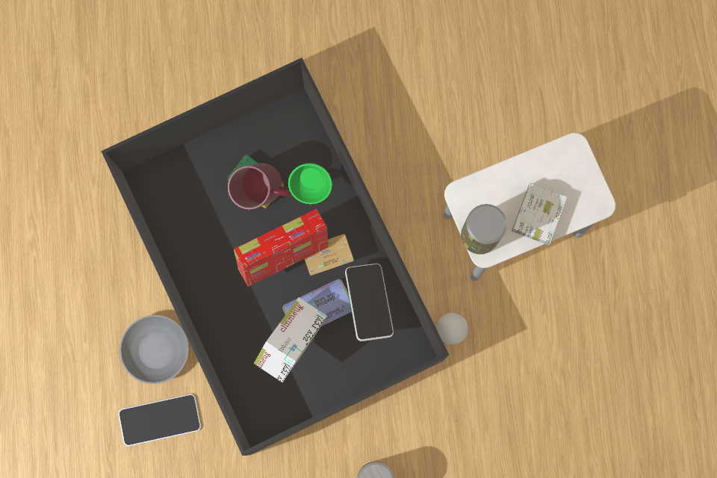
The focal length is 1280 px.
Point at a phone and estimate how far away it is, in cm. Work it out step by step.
Location: (369, 302)
Edges: (362, 265), (375, 339)
Span in the image = √((375 − 362)² + (339 − 265)²) = 75 px
Physical span ≈ 14.2 cm
Depth = focal length × physical span ÷ span in the image = 1280 × 14.2 ÷ 75 = 242.3 cm
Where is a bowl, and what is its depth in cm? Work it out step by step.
Location: (310, 183)
Edges: (288, 183), (331, 183)
Span in the image = 331 − 288 = 43 px
Physical span ≈ 7.8 cm
Depth = focal length × physical span ÷ span in the image = 1280 × 7.8 ÷ 43 = 232.2 cm
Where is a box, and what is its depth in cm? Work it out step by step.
Location: (539, 213)
Edges: (530, 237), (548, 190)
Span in the image = √((548 − 530)² + (237 − 190)²) = 50 px
Physical span ≈ 8.8 cm
Depth = focal length × physical span ÷ span in the image = 1280 × 8.8 ÷ 50 = 225.3 cm
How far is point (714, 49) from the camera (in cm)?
250.8
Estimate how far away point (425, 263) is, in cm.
244.0
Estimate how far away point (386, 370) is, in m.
2.405
